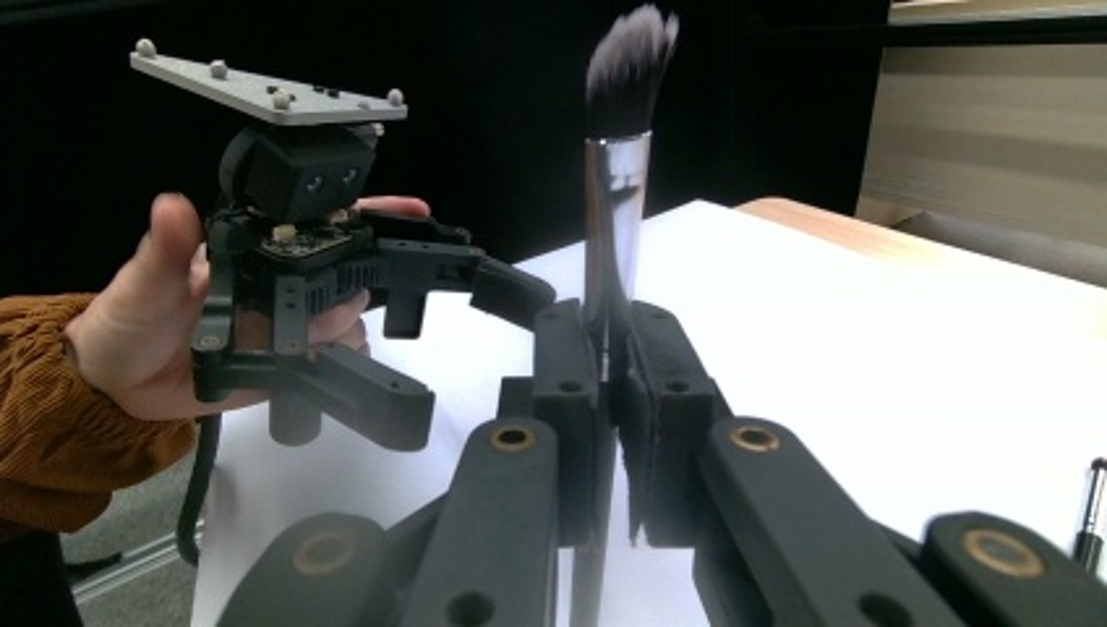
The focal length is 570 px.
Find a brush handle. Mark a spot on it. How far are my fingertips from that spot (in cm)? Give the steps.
Where the fingertips would meet: at (597, 345), depth ≈ 11.2 cm
Brush handle: at (617, 158), depth ≈ 8.3 cm
Forward = object depth − fingertip depth = 8.3 − 11.2 = -2.9 cm
Right of the fingertips ≈ 0.1 cm
Down from the fingertips ≈ -2.9 cm
Total distance = √(forward² + right² + down²) = √((-2.9)² + 0.1² + (-2.9)²) = 4.1 cm
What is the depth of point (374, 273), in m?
0.245
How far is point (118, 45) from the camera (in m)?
0.595
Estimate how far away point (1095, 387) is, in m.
0.294
